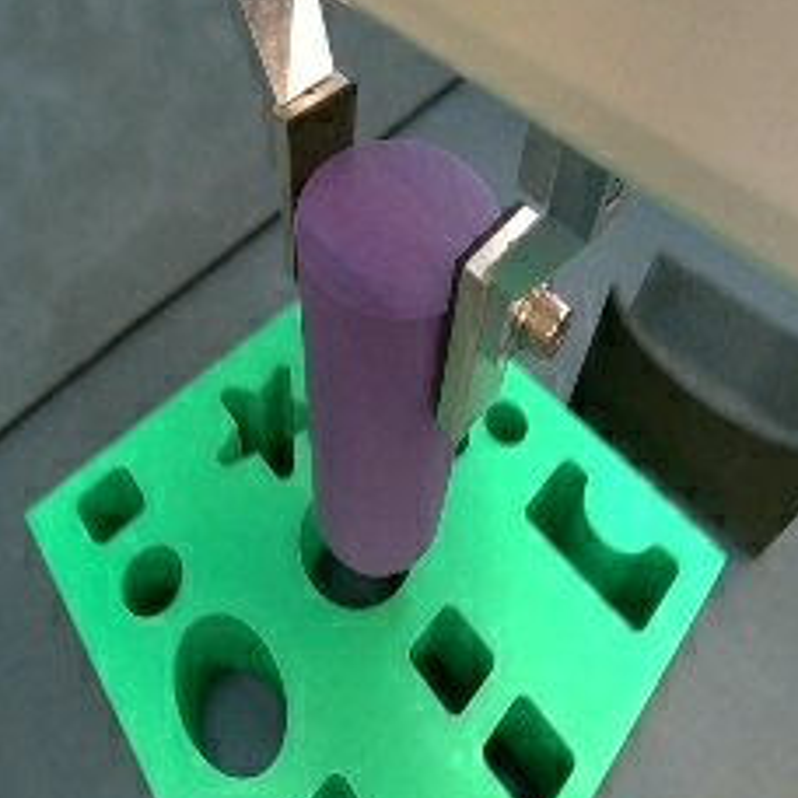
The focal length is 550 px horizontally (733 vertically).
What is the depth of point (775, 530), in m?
0.286
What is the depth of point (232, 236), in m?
0.421
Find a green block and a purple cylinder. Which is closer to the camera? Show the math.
Green block: at (463, 722), depth: about 21.4 cm
Purple cylinder: at (379, 225), depth: about 12.8 cm
Comparison: 12.8 < 21.4
Closer: purple cylinder
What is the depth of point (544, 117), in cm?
6.3
